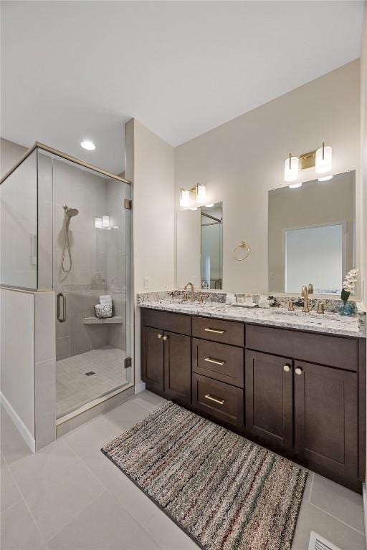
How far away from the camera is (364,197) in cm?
134

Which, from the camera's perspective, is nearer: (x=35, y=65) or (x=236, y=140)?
(x=35, y=65)

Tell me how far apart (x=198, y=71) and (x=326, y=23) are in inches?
33.4

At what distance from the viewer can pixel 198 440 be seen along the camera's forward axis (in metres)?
1.55

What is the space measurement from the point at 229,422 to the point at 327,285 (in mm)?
1270

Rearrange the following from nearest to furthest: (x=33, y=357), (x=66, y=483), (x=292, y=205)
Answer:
1. (x=66, y=483)
2. (x=33, y=357)
3. (x=292, y=205)

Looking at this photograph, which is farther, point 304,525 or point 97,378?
point 97,378

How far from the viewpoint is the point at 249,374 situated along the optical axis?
1502 millimetres

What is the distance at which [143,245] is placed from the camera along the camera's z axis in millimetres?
2303

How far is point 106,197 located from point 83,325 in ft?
3.95

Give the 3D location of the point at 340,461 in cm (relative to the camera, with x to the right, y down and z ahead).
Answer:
(84, 99, 118)

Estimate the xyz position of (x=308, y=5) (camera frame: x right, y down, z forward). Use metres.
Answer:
(0.73, -1.58, 1.30)

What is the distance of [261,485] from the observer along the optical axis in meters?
1.21

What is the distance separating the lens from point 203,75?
175cm

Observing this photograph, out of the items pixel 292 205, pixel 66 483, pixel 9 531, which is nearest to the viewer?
pixel 9 531

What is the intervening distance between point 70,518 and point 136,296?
1.48 m

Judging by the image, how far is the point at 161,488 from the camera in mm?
1201

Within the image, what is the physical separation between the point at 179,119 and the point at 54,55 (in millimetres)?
1104

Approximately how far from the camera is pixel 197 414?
184 cm

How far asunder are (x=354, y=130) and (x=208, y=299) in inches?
71.6

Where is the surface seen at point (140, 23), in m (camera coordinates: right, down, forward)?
(-0.27, -1.56, 1.38)

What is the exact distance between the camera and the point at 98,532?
1.01m
